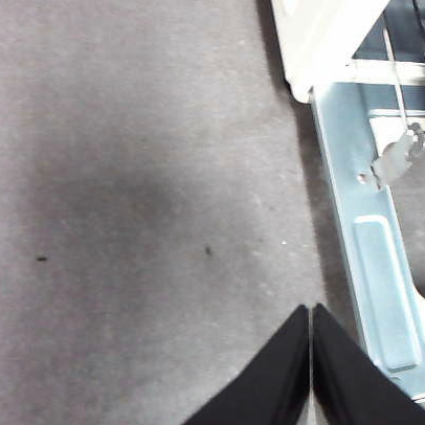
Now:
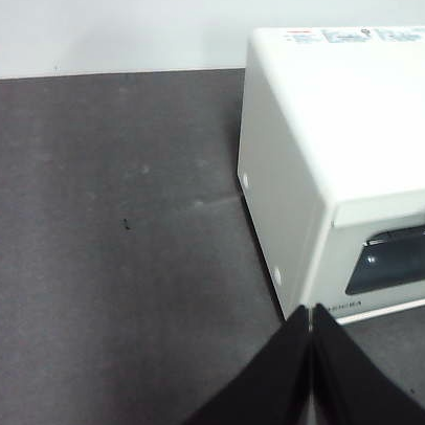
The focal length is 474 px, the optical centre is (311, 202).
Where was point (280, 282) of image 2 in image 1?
[292, 9]
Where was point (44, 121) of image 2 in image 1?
out of view
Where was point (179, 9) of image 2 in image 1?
out of view
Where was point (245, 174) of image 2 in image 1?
out of view
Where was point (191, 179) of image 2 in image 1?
out of view
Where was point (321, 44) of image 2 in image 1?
out of view
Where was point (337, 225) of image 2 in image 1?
out of view
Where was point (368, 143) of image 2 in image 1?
out of view
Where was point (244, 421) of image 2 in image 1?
on the gripper
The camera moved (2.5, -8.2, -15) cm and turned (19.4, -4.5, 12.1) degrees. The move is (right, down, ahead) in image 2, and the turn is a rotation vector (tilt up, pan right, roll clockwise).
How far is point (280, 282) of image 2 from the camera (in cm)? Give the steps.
Same point in image 1: (292, 9)
Lens distortion: small
Without the rotation = (292, 9) rotated by (-19.4, 4.5, -12.1) degrees = (308, 182)
Parallax in y = 182 − 282 = -100 px
Pixels from centre = 182 − 202 = -20 px
Depth = (focal length × move down − pixels from centre × move ahead) / parallax = (474 × (-8.2) − (-20) × (-15)) / (-100) = (-3886.8 − 300) / (-100) = -4186.8 / (-100) = 41.9 cm
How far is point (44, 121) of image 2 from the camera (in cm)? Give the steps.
Same point in image 1: out of view, so can't triangulate
Depth by eye ≈ 58.8 cm
